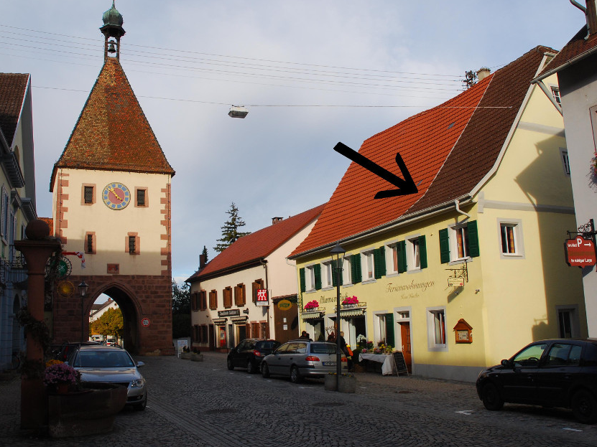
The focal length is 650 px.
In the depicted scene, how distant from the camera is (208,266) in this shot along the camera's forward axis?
2243 inches

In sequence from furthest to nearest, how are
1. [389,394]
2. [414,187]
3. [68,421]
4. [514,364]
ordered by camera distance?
1. [389,394]
2. [514,364]
3. [68,421]
4. [414,187]

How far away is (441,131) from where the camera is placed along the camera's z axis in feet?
86.8

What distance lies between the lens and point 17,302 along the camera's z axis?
2989 centimetres

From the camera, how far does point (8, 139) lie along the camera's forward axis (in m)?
23.0

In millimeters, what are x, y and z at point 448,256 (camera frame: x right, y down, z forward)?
(4841, 1068, 21202)

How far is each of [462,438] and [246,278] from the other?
3509cm

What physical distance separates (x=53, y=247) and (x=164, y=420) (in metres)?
4.13

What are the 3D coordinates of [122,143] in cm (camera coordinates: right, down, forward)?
(-1200, -544, 4421)

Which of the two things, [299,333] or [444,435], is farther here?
[299,333]

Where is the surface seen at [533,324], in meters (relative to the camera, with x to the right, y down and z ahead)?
(7.27, 3.14, 20.40)

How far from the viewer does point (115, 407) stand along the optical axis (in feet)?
36.2

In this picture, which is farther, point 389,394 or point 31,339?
point 389,394

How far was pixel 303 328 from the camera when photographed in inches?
1244

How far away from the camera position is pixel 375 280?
2576 centimetres

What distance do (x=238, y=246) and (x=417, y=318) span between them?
3257 cm

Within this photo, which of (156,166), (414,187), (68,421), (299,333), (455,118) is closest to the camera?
(414,187)

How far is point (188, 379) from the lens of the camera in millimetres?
23137

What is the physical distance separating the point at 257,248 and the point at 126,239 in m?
9.24

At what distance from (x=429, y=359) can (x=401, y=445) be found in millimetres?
12923

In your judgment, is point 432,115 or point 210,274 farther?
point 210,274

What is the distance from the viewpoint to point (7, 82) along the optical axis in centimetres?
2653

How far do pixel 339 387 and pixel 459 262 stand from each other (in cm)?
580
